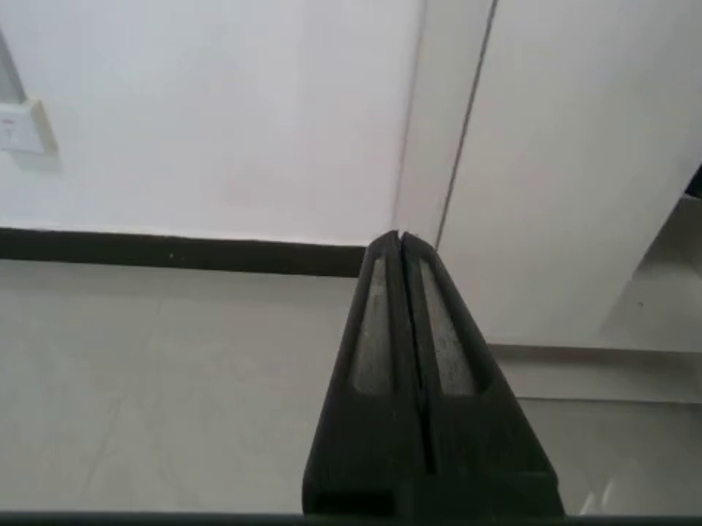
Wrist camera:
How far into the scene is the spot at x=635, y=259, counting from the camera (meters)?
0.597
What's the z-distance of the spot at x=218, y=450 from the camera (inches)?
27.3
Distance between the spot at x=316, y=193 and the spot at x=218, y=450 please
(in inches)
17.7
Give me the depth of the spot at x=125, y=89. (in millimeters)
749
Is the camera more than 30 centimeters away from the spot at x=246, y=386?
Yes.
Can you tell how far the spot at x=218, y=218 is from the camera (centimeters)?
88.9
